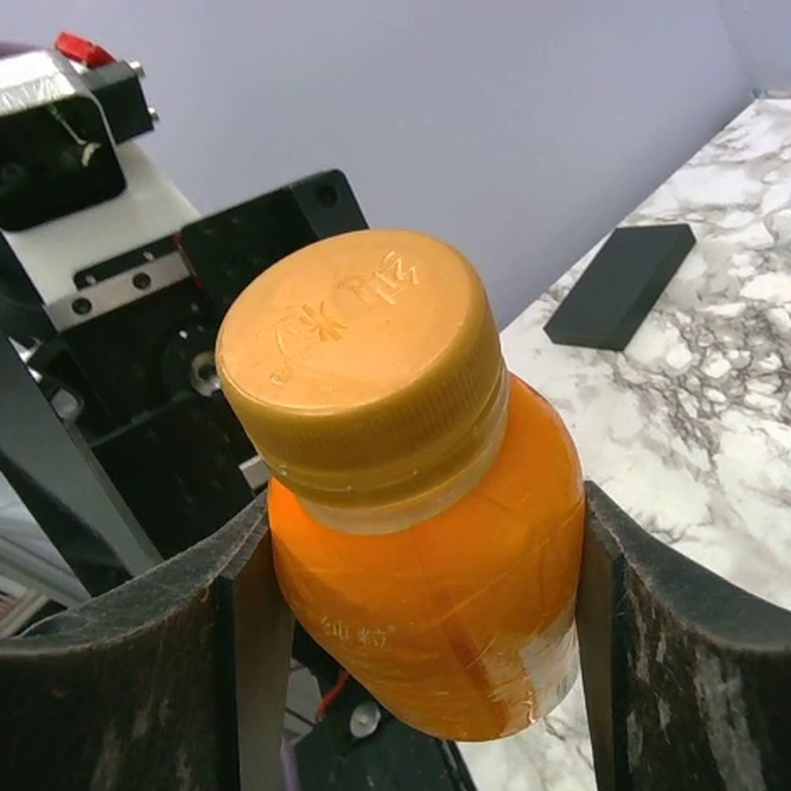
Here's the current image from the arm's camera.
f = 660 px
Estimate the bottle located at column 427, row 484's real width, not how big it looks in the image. about 2 in
